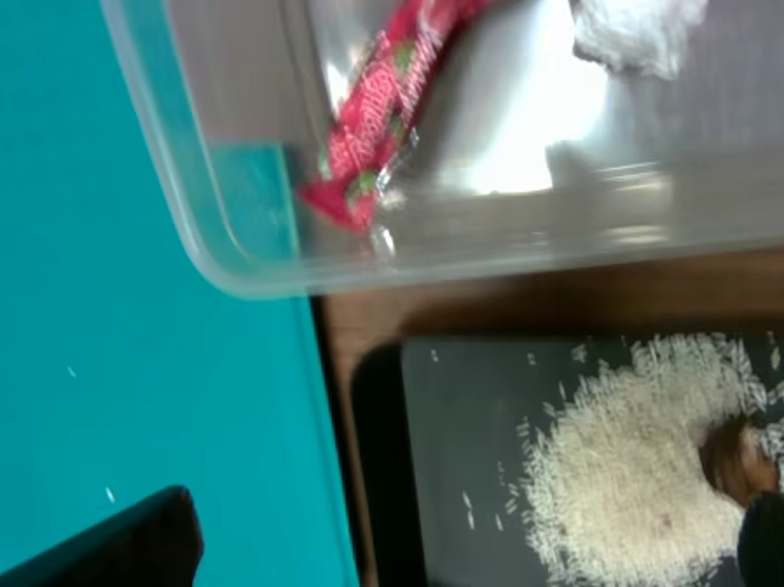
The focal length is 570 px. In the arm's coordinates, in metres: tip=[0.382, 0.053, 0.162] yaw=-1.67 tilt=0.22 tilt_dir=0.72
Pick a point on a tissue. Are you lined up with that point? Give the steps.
Tissue: pixel (629, 34)
Where the gripper would land: (530, 289)
Error right in the image ≈ 0.032 m
Error up in the image ≈ 0.097 m
Image right, in the arm's axes = (cos(yaw), sin(yaw)) = (cos(-1.67), sin(-1.67)) = (-0.099, -0.995)
Image up, in the arm's axes = (-sin(yaw), cos(yaw)) = (0.995, -0.099)
Move = error right * image right + error up * image up = 0.032 * (-0.099, -0.995) + 0.097 * (0.995, -0.099) = (0.093, -0.041) m
Target = tip + move = (0.382, 0.053) + (0.093, -0.041) = (0.475, 0.012) m
Distance to move = sqrt(0.093^2 + (-0.041)^2) = 0.102 m
Lined up (within 0.02 m)? 0.102 >= 0.02, so no
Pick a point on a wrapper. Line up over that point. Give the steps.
Wrapper: pixel (386, 105)
Where the gripper would land: (530, 289)
Error right in the image ≈ -0.048 m
Error up in the image ≈ 0.074 m
Image right, in the arm's axes = (cos(yaw), sin(yaw)) = (cos(-1.67), sin(-1.67)) = (-0.099, -0.995)
Image up, in the arm's axes = (-sin(yaw), cos(yaw)) = (0.995, -0.099)
Move = error right * image right + error up * image up = -0.048 * (-0.099, -0.995) + 0.074 * (0.995, -0.099) = (0.078, 0.040) m
Target = tip + move = (0.382, 0.053) + (0.078, 0.040) = (0.460, 0.093) m
Distance to move = sqrt(0.078^2 + 0.040^2) = 0.088 m
Lined up before the move (within 0.02 m)? 0.088 >= 0.02, so no
